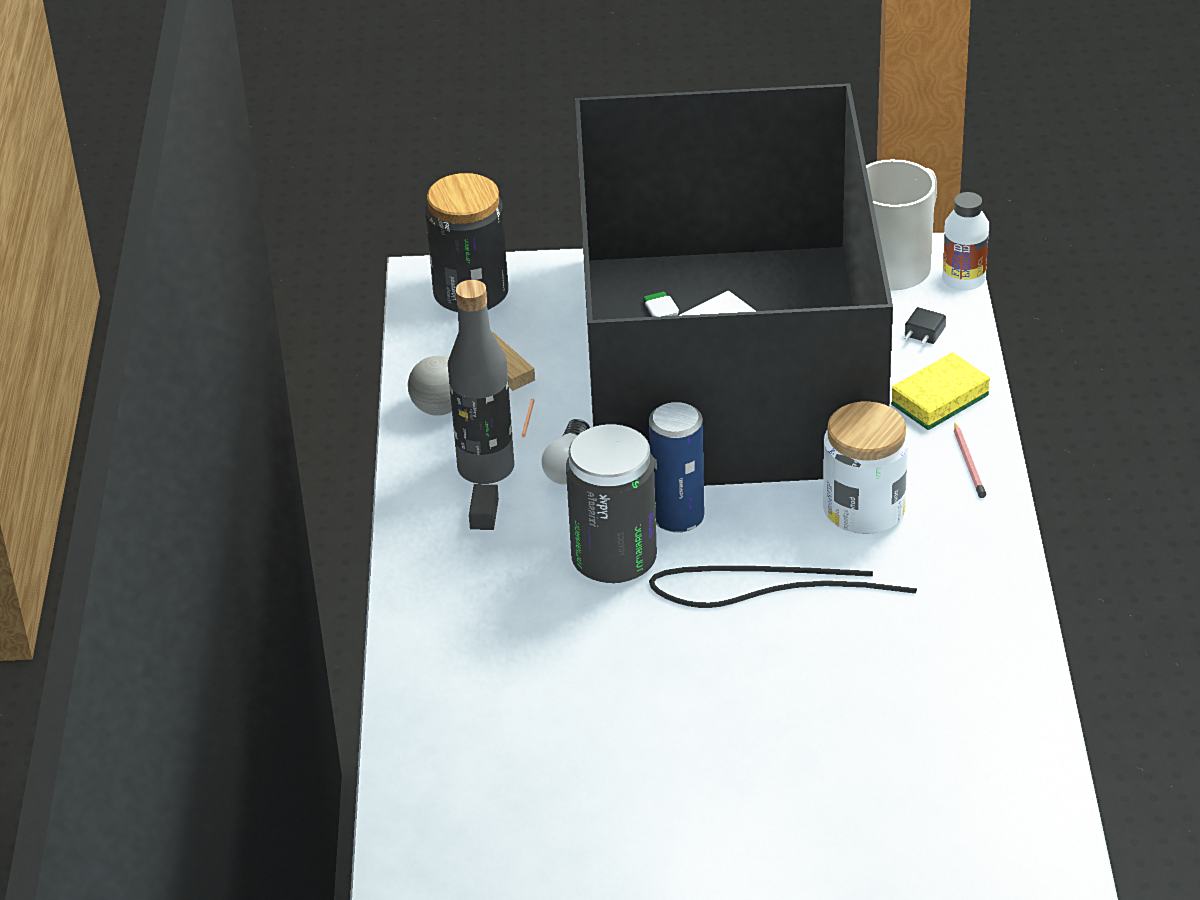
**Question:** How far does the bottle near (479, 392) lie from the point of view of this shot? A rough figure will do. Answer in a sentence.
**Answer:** Along the camera's viewing axis, the bottle near (479, 392) is 283 centimetres out.

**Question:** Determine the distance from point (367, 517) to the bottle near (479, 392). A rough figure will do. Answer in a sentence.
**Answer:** The bottle near (479, 392) lies at a distance from point (367, 517) of about 139 centimetres.

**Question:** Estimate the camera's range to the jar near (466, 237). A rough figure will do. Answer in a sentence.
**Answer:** Looking through the camera, the jar near (466, 237) is about 305 centimetres away.

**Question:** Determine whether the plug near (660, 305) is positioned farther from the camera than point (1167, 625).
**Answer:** no

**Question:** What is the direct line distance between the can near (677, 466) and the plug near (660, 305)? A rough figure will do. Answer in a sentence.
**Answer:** The actual distance between the can near (677, 466) and the plug near (660, 305) is close to 37 centimetres.

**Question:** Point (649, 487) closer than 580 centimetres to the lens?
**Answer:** yes

